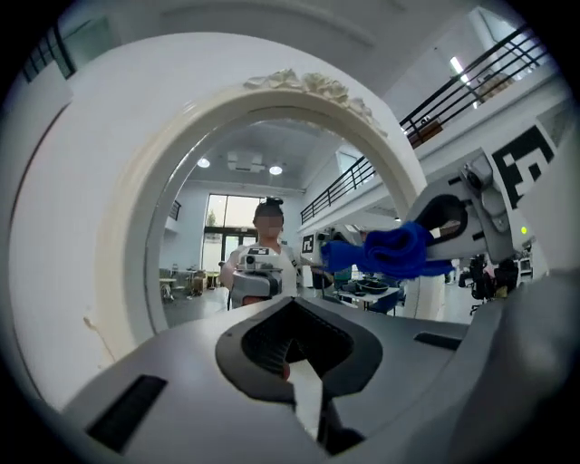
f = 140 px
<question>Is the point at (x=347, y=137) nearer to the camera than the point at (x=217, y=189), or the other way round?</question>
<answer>point at (x=347, y=137)</answer>
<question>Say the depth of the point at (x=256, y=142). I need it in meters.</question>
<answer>4.31</answer>
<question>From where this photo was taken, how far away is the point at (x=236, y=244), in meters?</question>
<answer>6.07</answer>
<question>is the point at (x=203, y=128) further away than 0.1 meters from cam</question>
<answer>yep</answer>
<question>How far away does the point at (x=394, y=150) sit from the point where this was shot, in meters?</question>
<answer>0.22</answer>
